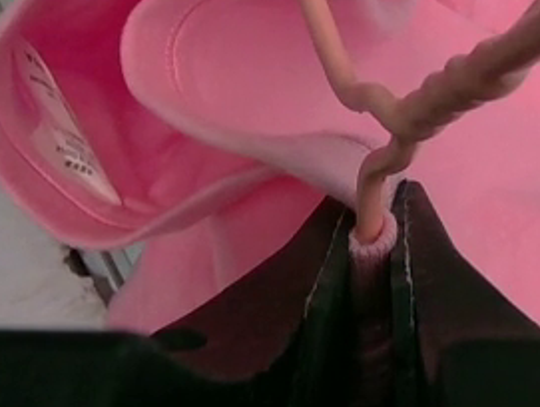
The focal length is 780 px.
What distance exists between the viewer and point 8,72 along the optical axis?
0.186m

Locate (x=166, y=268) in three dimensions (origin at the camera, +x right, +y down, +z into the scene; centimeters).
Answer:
(-4.4, 2.8, 36.5)

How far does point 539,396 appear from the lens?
32 mm

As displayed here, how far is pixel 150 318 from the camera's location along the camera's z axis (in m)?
0.362

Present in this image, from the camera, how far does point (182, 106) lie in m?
0.172

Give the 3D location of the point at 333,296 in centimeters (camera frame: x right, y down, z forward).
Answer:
(0.8, 1.1, 9.3)

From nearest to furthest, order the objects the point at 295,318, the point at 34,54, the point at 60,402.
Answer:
the point at 60,402 → the point at 295,318 → the point at 34,54

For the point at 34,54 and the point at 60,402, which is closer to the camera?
the point at 60,402

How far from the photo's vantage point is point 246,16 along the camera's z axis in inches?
6.58

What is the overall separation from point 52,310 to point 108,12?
232 millimetres

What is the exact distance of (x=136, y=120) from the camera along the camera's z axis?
0.678 feet

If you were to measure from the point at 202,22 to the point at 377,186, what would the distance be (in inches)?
2.61

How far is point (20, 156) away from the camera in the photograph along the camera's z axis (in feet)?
0.654

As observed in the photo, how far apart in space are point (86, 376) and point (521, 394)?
0.018 metres

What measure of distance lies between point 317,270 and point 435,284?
0.015m

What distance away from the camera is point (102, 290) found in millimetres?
390

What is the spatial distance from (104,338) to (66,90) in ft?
0.561

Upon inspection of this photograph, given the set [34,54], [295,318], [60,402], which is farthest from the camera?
[34,54]

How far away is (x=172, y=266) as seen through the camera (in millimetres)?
363

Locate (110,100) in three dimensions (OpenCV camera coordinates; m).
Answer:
(-0.039, -0.026, 0.204)

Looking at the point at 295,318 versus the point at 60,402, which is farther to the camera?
the point at 295,318
